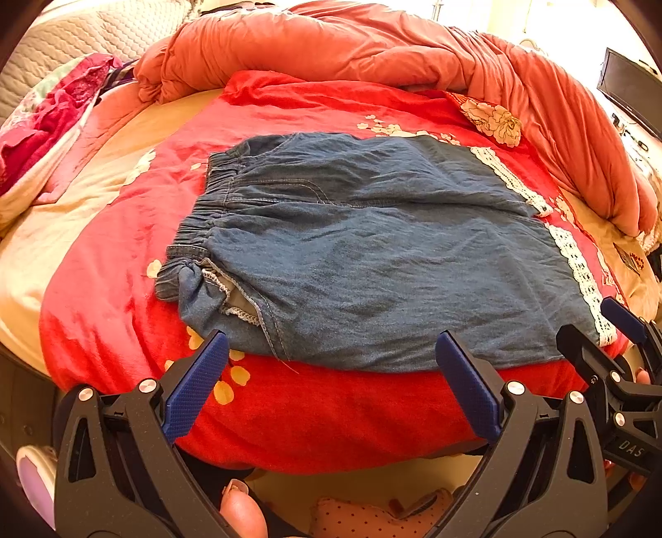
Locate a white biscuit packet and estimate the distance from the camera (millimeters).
Not in view.
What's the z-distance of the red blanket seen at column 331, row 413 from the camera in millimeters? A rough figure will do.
143
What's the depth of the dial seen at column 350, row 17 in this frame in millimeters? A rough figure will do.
Dial not visible.
